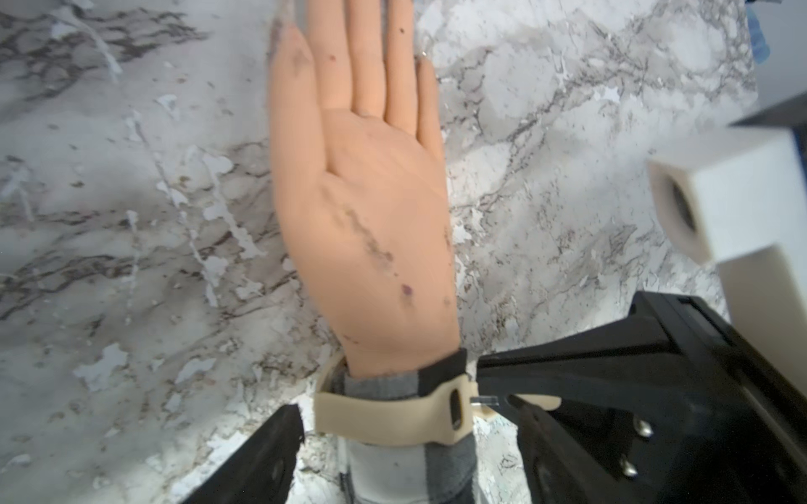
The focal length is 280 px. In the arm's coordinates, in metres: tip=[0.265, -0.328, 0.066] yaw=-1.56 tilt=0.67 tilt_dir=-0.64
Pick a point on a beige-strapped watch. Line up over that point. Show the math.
Beige-strapped watch: at (384, 414)
Going straight down, the gripper lands at: (397, 406)
Gap right in the image ≈ -0.004 m
Gap up in the image ≈ -0.003 m
Image right, in the arm's axes = (cos(yaw), sin(yaw)) = (cos(-1.56), sin(-1.56)) = (0.011, -1.000)
Image up, in the arm's axes = (-sin(yaw), cos(yaw)) = (1.000, 0.011)
Move = gap right × image right + gap up × image up = -0.004 × (0.011, -1.000) + (-0.003) × (1.000, 0.011) = (-0.003, 0.004) m
New position = tip + move = (0.265, -0.328) + (-0.003, 0.004) = (0.262, -0.324) m
Length of the move = √((-0.003)² + 0.004²) = 0.005 m
Lined up before the move (within 0.02 m)? 0.005 < 0.02, so yes
